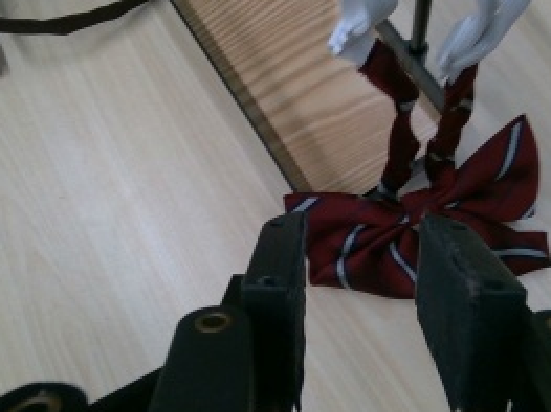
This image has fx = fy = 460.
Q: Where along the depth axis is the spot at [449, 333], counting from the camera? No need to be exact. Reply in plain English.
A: I'd say 8cm.
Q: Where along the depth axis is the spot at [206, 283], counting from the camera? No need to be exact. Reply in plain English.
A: I'd say 27cm.
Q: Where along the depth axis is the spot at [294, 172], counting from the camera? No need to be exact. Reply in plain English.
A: I'd say 27cm.
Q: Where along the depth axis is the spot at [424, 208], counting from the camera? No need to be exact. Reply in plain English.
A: I'd say 22cm.
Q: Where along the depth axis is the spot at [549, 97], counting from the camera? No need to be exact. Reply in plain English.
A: I'd say 26cm.
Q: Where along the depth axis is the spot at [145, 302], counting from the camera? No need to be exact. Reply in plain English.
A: I'd say 28cm.
